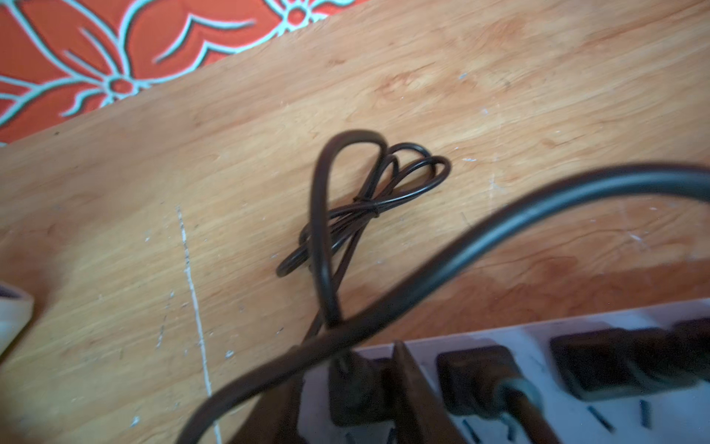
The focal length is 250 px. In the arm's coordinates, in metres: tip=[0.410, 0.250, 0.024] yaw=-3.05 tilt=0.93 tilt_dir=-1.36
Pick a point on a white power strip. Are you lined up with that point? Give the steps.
White power strip: pixel (580, 418)
Where the gripper would land if lowered straight down: (348, 358)
Offset right in the picture ≈ 0.075 m
Offset up in the picture ≈ -0.015 m
Picture right, in the arm's axes = (cos(yaw), sin(yaw)) = (cos(-3.05), sin(-3.05)) = (-0.996, -0.091)
Picture up, in the arm's axes = (-sin(yaw), cos(yaw)) = (0.091, -0.996)
Move = offset right × picture right + offset up × picture up = 0.075 × (-0.996, -0.091) + (-0.015) × (0.091, -0.996) = (-0.076, 0.008) m
Goal = tip + move = (0.410, 0.250) + (-0.076, 0.008) = (0.334, 0.258) m
Length of the move = √((-0.076)² + 0.008²) = 0.076 m
Lined up (within 0.02 m)? 0.076 ≥ 0.02, so no
